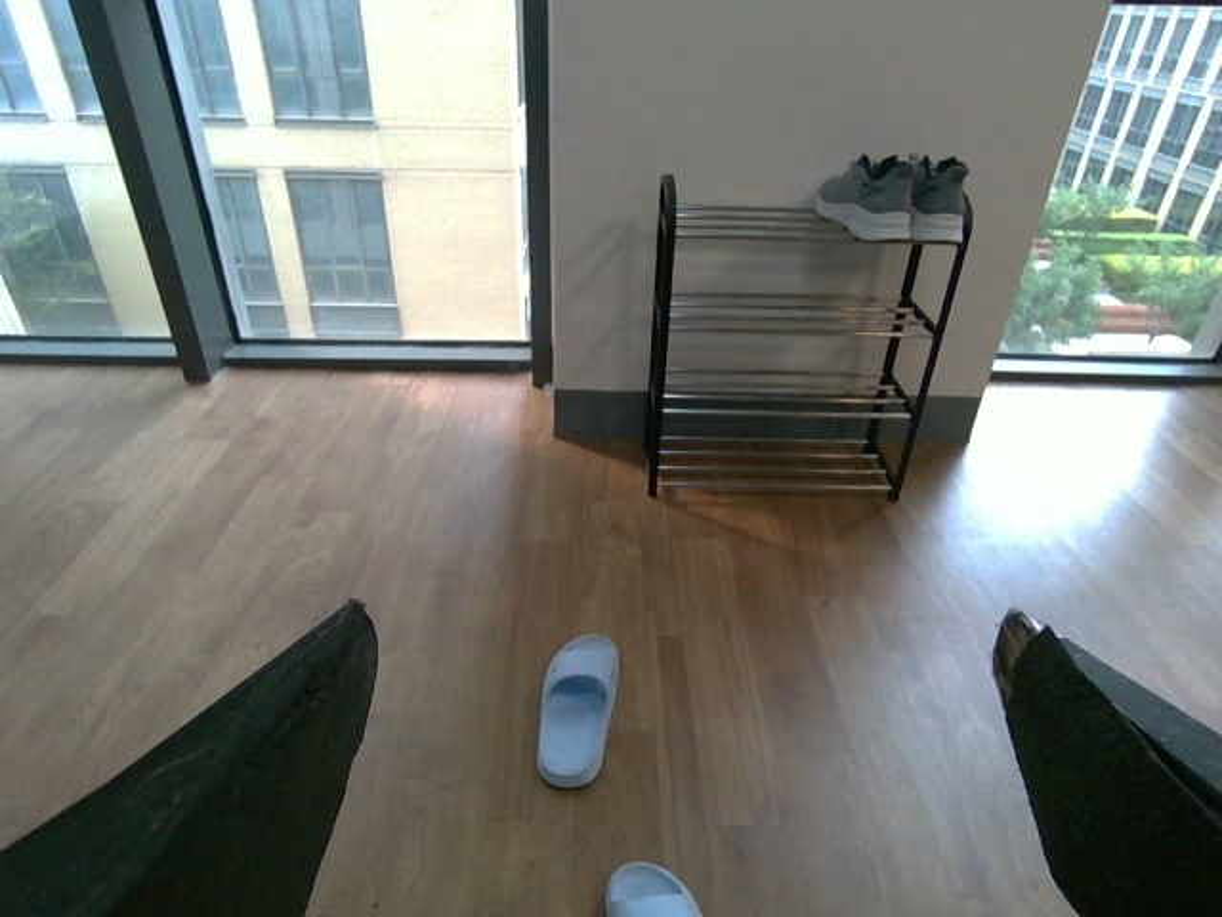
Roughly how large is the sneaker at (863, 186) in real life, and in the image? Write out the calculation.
Real size ≈ 13.3 cm
Opposite edges: (862, 237), (864, 157)
Size in pixels = √((864 - 862)² + (237 - 157)²) = 80 px
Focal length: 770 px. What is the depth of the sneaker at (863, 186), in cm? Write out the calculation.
Depth = focal length · real size / size in pixels = 770 · 13.3 / 80 = 128.0 cm
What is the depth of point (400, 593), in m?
1.117
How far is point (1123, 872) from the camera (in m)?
0.078
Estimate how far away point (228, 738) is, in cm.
7.4
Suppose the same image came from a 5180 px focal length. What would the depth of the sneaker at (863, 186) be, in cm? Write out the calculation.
Depth = focal length · real size / size in pixels = 5180 · 13.3 / 80 = 861.2 cm
